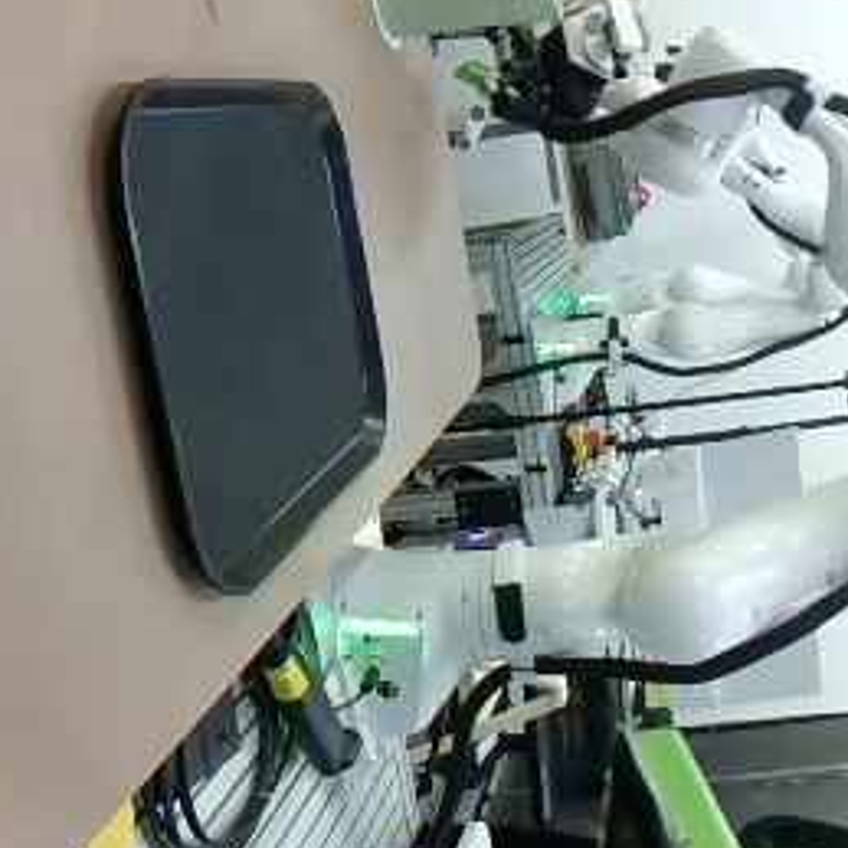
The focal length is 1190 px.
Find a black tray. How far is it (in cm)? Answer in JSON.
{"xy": [230, 175], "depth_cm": 70.6}
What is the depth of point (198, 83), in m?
0.65
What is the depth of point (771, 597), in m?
0.97
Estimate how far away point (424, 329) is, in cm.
117.3
